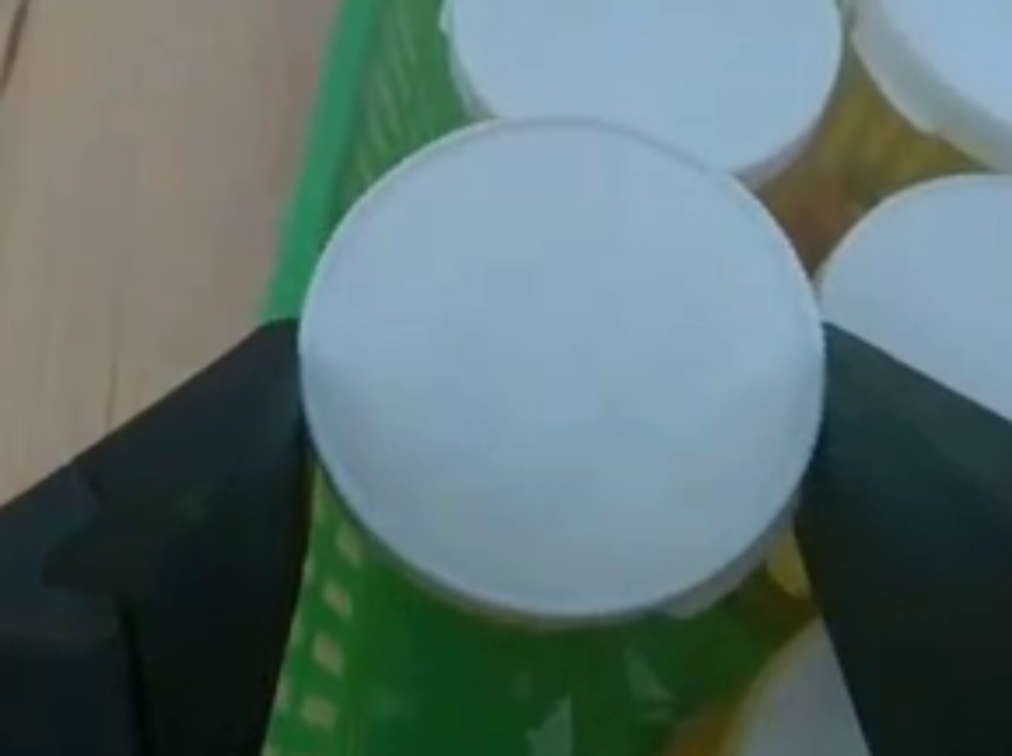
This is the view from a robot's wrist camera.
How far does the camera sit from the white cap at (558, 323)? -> 96 millimeters
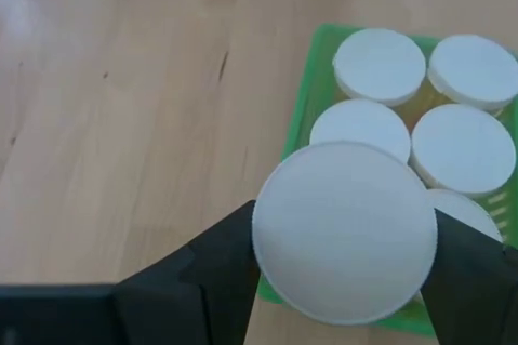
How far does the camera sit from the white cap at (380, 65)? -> 175 millimeters
